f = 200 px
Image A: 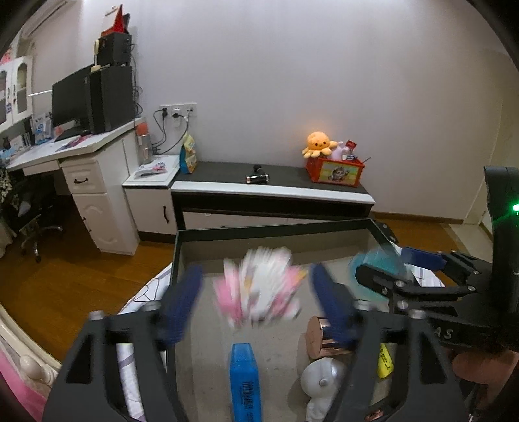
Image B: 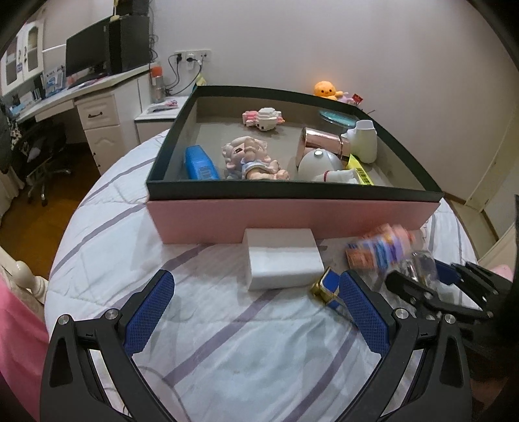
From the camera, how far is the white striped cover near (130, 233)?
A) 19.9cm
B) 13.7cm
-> B
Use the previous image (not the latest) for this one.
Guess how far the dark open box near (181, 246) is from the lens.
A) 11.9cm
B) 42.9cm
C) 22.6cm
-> C
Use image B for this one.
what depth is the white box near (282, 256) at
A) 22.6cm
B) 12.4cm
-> B
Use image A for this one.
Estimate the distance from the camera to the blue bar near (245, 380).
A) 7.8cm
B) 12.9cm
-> B
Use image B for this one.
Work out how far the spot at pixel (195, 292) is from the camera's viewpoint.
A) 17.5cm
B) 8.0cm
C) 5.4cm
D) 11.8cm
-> D
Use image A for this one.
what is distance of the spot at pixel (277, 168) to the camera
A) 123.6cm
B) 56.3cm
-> A
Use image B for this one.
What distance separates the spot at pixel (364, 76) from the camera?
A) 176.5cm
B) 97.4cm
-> B
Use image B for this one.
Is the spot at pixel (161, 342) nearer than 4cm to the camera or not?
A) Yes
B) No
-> B
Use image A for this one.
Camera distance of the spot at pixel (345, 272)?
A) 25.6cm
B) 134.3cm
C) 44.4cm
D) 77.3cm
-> A
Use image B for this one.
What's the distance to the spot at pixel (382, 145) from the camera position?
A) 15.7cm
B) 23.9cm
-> B
